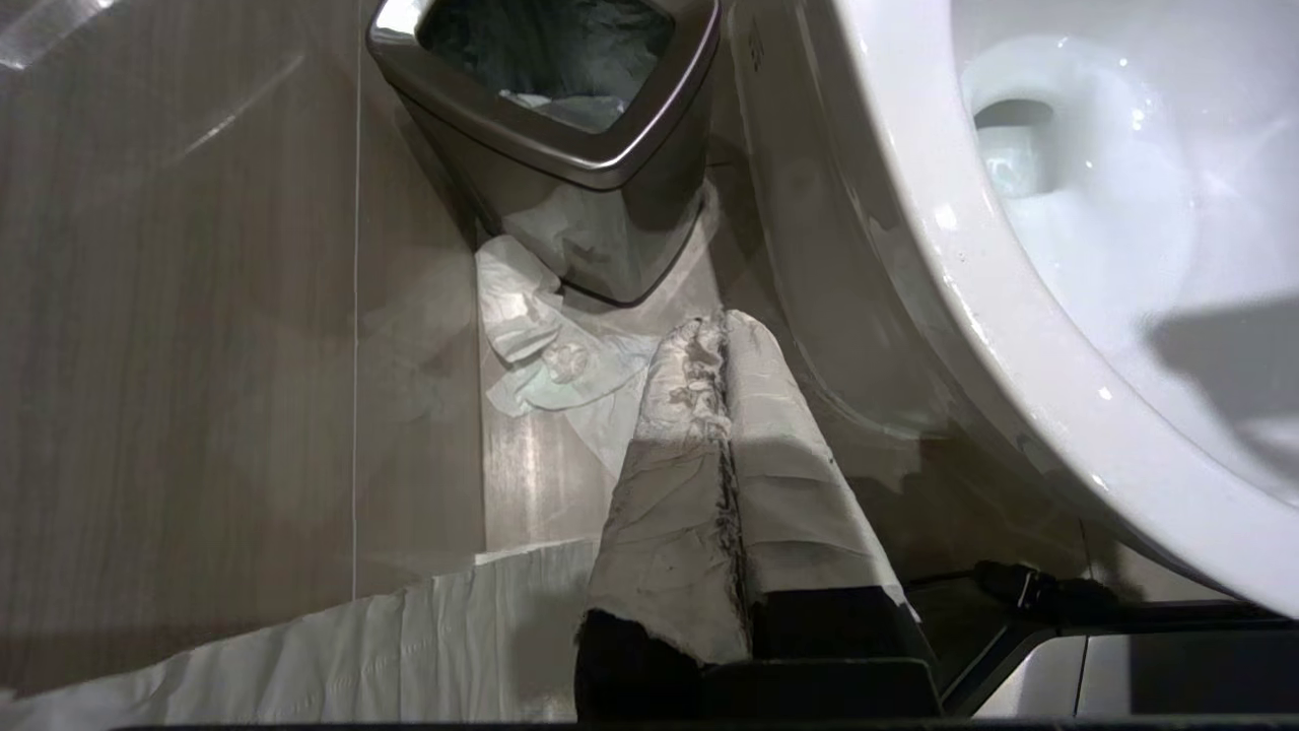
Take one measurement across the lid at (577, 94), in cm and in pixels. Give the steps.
True size ~ 20.7 cm
Endpoints: (406, 94), (694, 94)
Apparent size = 694 - 406 = 288 px
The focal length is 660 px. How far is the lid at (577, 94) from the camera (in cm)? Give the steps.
Depth = focal length * true size / apparent size = 660 * 20.7 / 288 = 47.4 cm
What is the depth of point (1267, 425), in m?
0.386
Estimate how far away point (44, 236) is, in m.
0.208
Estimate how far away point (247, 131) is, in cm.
33.1
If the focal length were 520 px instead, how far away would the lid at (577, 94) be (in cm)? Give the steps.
Depth = focal length * true size / apparent size = 520 * 20.7 / 288 = 37.4 cm
